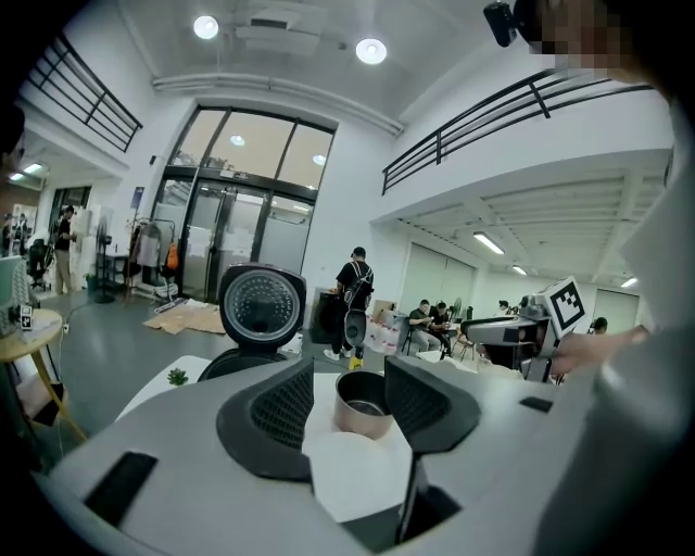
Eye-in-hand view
Input: Is pixel (458,321) further away from the camera than pixel (386,127)?
Output: yes
Input: Depth estimate for pixel (319,289), please. (in m) Just the number.
Output: 2.65
Input: distance from pixel (319,289) to pixel (386,127)? (in m) Just the number.
Output: 3.97
Input: How far is pixel (274,197) from where the picture was taken? (in m) Just the number.
Output: 2.94
Input: Tell me the distance from the camera to pixel (396,279). (in m) Just the number.
Output: 3.75
